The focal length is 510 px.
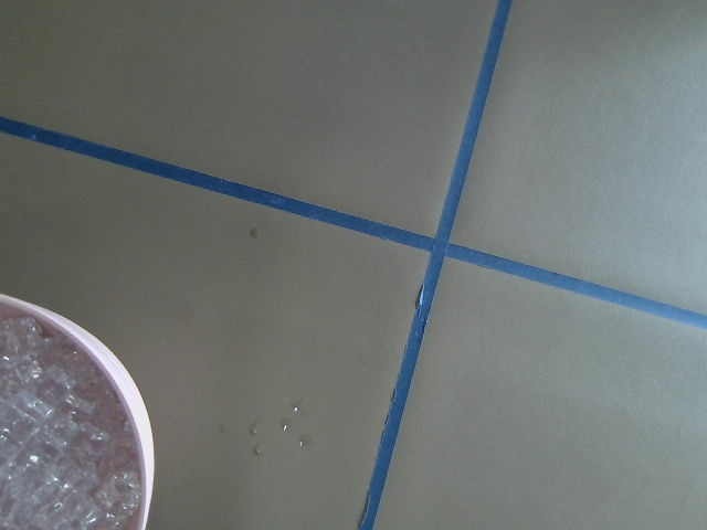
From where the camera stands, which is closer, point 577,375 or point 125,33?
point 125,33

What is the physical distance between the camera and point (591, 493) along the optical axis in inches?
14.84

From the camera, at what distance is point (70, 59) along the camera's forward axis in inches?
13.77

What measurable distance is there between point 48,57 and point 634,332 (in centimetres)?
46.4

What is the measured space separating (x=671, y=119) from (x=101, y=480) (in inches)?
18.51

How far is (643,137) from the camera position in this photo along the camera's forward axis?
0.389 meters

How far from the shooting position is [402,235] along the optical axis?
0.369 metres

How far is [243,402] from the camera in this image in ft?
1.162

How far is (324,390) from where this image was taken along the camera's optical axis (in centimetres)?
36.0

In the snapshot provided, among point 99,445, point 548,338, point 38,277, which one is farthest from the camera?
point 548,338

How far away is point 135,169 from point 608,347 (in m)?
0.365

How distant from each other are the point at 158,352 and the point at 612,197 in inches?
13.74

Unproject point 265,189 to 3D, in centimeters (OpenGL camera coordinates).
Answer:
(-6.3, 5.2, -36.0)

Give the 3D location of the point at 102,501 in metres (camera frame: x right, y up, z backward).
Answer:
(-0.149, -0.141, -0.300)

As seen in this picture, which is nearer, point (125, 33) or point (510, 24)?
point (125, 33)

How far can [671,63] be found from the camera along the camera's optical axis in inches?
15.47

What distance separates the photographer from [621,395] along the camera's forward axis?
1.252 ft

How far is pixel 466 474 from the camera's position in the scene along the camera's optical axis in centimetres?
36.8

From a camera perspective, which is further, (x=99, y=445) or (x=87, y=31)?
(x=87, y=31)

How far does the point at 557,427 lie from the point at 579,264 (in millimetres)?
122

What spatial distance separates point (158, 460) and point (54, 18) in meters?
0.312

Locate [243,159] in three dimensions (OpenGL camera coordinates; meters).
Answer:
(-0.078, 0.073, -0.360)

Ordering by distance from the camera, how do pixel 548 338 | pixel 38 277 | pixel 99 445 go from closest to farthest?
1. pixel 99 445
2. pixel 38 277
3. pixel 548 338
